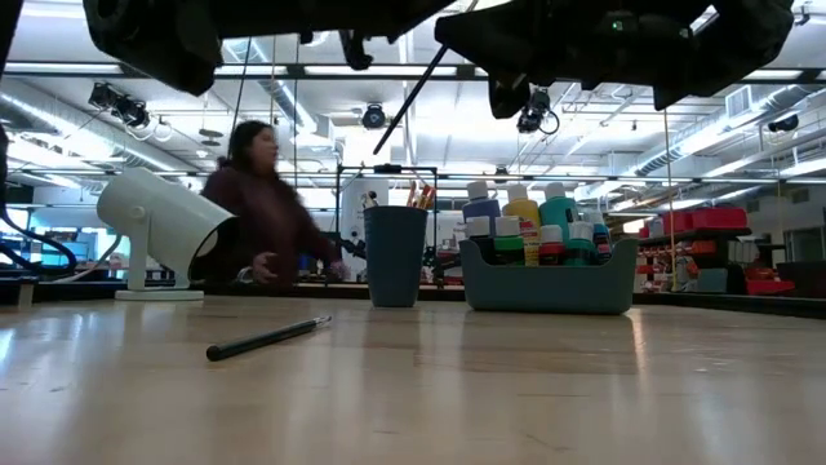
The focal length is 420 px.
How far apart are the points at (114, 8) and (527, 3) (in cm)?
28.3
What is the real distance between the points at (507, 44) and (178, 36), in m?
0.233
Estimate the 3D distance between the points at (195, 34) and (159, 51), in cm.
3.8
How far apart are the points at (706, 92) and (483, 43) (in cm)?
22.0
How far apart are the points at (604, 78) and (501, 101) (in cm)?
9.0
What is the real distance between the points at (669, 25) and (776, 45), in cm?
8.8
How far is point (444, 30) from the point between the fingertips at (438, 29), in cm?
0.9
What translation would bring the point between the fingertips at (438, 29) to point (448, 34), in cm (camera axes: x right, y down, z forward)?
0.8, 0.7, -0.6
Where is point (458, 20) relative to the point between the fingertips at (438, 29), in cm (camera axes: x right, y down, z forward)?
1.6, -0.4, -0.6
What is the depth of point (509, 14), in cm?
32.4
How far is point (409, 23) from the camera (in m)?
0.342
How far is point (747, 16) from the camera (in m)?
0.324
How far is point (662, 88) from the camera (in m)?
0.365
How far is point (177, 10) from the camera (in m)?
0.287
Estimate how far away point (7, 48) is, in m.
0.385
